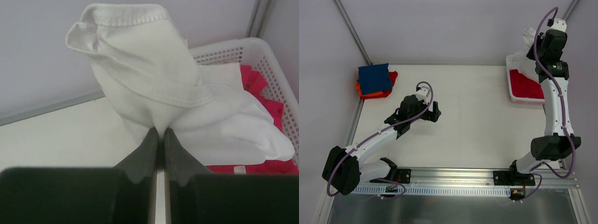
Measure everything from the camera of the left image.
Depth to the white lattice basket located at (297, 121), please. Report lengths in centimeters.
Its depth is about 42.7 centimeters.
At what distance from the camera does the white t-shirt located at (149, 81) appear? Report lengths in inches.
Roughly 5.5 inches.
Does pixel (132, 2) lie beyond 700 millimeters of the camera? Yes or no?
No
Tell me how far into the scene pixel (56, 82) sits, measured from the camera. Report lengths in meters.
It's 0.585 meters away.
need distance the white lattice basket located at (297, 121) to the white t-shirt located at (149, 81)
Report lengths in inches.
About 16.3 inches.
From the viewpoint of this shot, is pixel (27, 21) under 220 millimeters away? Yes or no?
No
